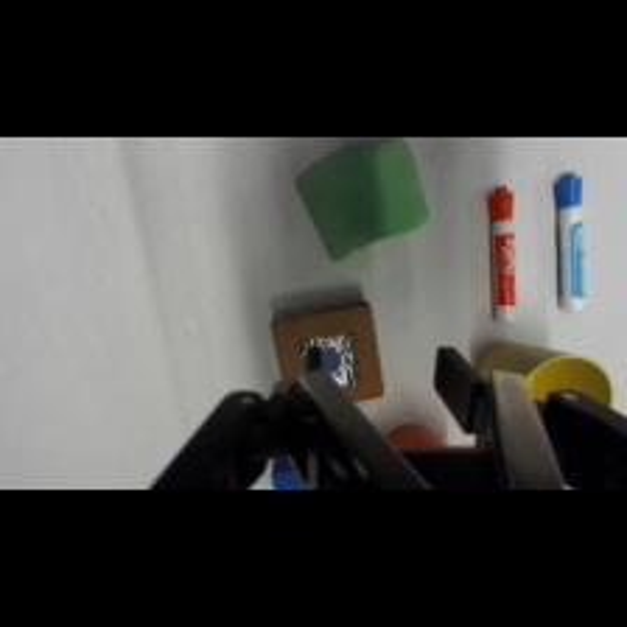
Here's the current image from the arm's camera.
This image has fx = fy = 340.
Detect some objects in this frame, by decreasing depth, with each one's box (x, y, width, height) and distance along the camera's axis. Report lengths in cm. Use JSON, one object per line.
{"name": "yellow cup", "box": [479, 341, 134, 65], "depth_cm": 33.4}
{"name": "red marker", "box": [490, 188, 28, 134], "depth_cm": 31.6}
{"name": "blue object", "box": [554, 174, 28, 36], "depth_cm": 31.2}
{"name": "blue marker", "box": [554, 174, 31, 137], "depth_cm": 31.2}
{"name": "blue object", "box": [322, 347, 19, 28], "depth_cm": 30.4}
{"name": "brown square block", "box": [272, 302, 111, 101], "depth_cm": 29.9}
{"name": "green block", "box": [297, 140, 131, 120], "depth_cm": 29.5}

